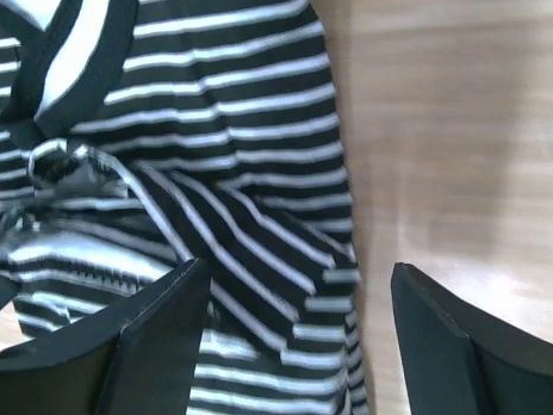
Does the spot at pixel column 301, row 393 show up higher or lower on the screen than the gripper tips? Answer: lower
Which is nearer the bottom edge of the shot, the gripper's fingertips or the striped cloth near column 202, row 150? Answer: the gripper's fingertips
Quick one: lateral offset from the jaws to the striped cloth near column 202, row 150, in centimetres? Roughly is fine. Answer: left: 3cm
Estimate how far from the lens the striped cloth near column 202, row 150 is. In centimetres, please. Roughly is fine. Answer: 16cm
